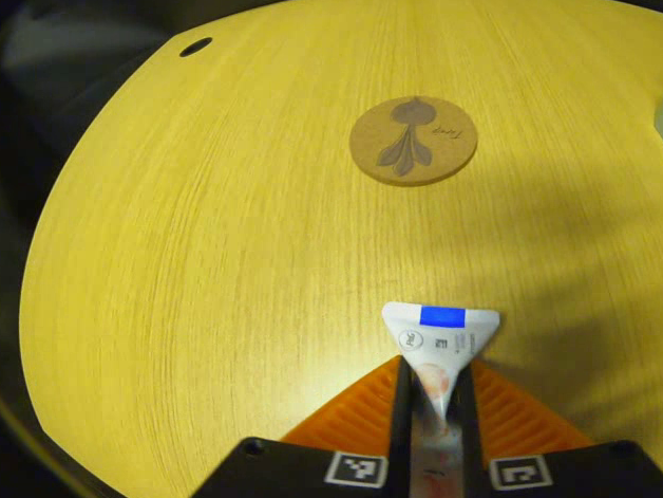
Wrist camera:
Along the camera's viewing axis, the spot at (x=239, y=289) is 18.4 cm out.
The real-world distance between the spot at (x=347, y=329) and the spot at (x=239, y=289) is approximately 6.7 cm.
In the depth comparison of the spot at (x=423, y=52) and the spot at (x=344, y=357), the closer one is the spot at (x=344, y=357).
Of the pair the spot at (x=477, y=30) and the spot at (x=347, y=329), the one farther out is the spot at (x=477, y=30).
